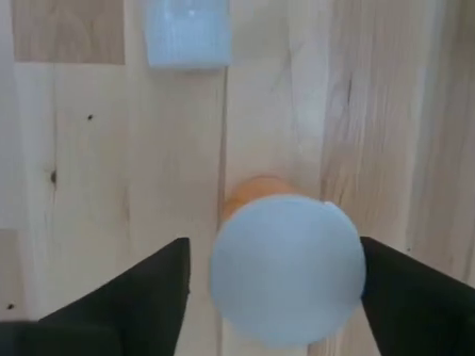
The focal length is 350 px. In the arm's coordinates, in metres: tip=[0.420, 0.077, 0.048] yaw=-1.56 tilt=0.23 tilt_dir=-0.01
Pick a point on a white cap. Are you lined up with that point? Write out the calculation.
White cap: at (288, 269)
Where the gripper would land: (272, 253)
Error right in the picture ≈ 0.002 m
Error up in the picture ≈ 0.003 m
Picture right, in the arm's axes = (cos(yaw), sin(yaw)) = (cos(-1.56), sin(-1.56)) = (0.011, -1.000)
Picture up, in the arm's axes = (-sin(yaw), cos(yaw)) = (1.000, 0.011)
Move = error right × picture right + error up × picture up = 0.002 × (0.011, -1.000) + 0.003 × (1.000, 0.011) = (0.003, -0.002) m
Goal = tip + move = (0.420, 0.077) + (0.003, -0.002) = (0.423, 0.075) m
Distance to move = √(0.003² + (-0.002)²) = 0.004 m
Lined up (within 0.02 m)? 0.004 < 0.02, so yes
